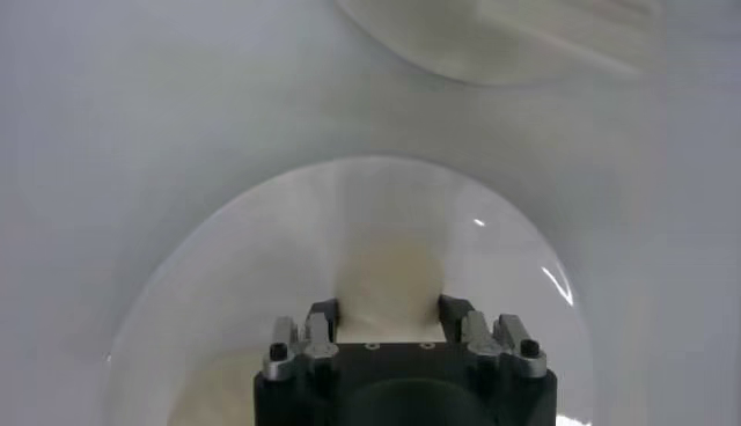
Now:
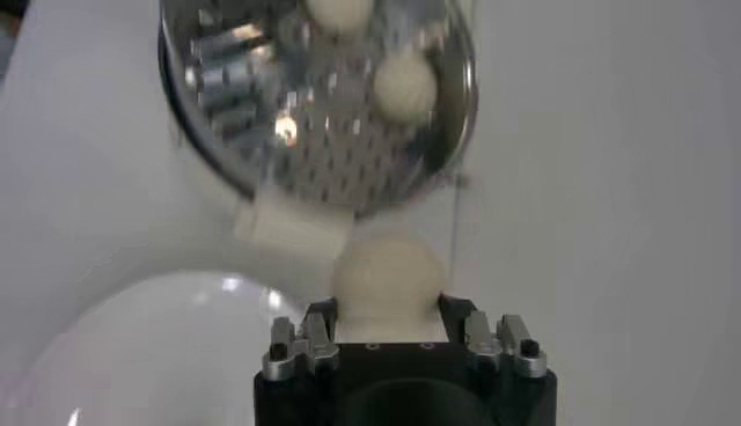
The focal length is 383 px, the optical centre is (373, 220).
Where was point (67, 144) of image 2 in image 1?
out of view
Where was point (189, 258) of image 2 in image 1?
[339, 145]
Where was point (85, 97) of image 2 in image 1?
out of view
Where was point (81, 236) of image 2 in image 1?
[165, 112]
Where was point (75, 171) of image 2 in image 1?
out of view
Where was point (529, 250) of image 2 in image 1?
out of view
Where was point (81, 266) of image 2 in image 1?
[172, 164]
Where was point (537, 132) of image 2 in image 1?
out of view
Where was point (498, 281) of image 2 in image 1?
out of view
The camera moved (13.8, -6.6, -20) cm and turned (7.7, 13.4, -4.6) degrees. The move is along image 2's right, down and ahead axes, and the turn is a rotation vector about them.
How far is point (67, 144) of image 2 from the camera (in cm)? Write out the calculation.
Same point in image 1: out of view, so can't triangulate
Depth by eye ≈ 40.6 cm
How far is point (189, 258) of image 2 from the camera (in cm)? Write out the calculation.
Same point in image 1: (339, 145)
Lens distortion: small
With the camera's turn undone = (339, 145) rotated by (-7.7, -13.4, 4.6) degrees = (251, 189)
Shift in y = 189 − 258 = -69 px
Pixels from centre = 189 − 220 = -31 px
Depth = (focal length × move down − pixels from centre × move ahead) / shift = (383 × (-6.6) − (-31) × (-20)) / (-69) = (-2527.8 − 620) / (-69) = -3147.8 / (-69) = 45.6 cm
